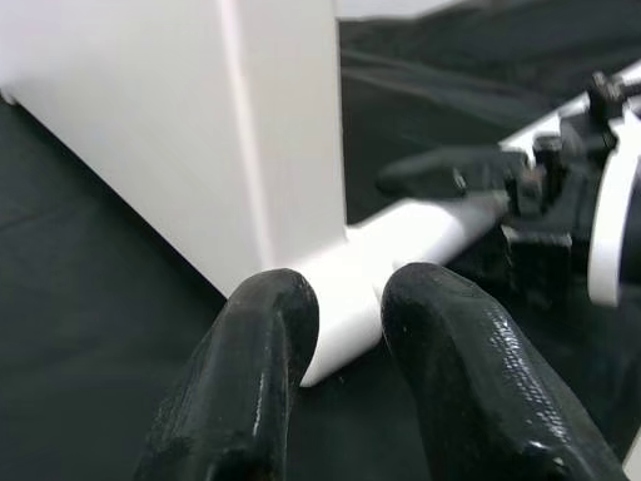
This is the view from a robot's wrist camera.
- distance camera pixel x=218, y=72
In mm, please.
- 158 millimetres
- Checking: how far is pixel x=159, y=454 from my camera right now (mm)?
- 57 millimetres
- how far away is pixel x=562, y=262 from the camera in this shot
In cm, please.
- 23.4 centimetres
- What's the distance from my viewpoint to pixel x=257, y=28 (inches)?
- 5.8 inches
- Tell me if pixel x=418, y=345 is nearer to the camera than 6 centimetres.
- no
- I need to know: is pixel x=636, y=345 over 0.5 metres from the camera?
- no
